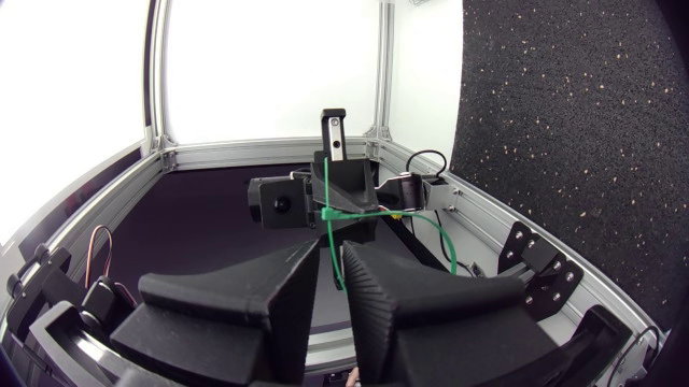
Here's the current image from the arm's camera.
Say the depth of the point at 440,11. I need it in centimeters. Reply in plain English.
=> The depth of the point at 440,11 is 46 centimeters.
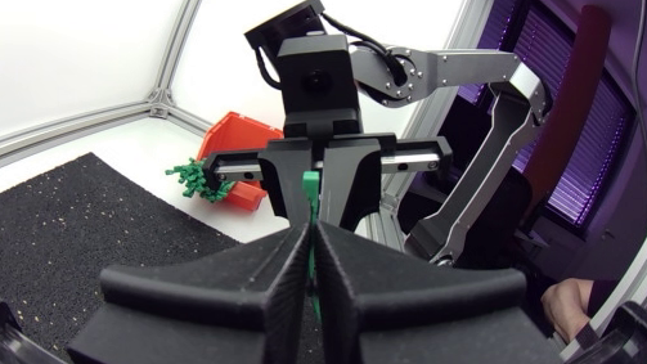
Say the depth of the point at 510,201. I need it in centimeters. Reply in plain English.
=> The depth of the point at 510,201 is 126 centimeters.
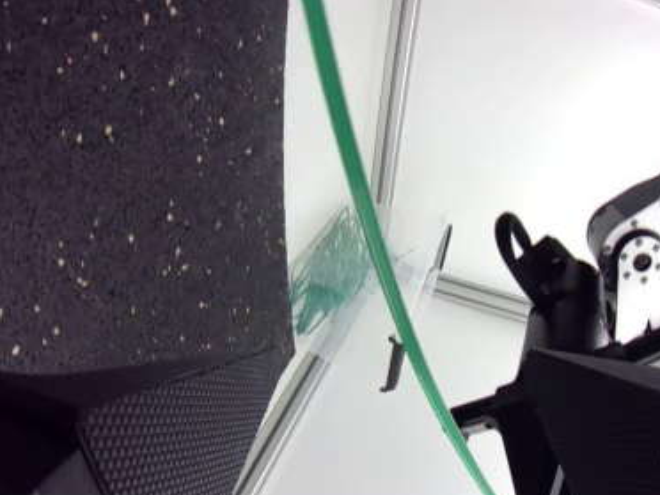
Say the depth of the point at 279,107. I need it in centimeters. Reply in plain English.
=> The depth of the point at 279,107 is 38 centimeters.
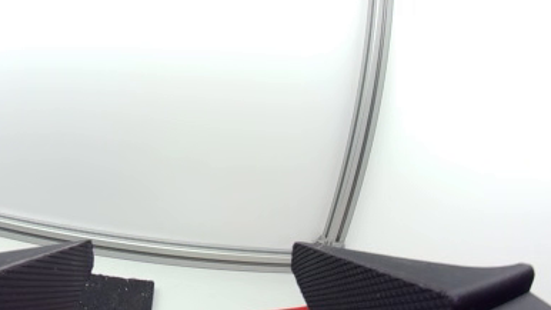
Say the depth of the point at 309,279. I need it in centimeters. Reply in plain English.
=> The depth of the point at 309,279 is 10 centimeters.
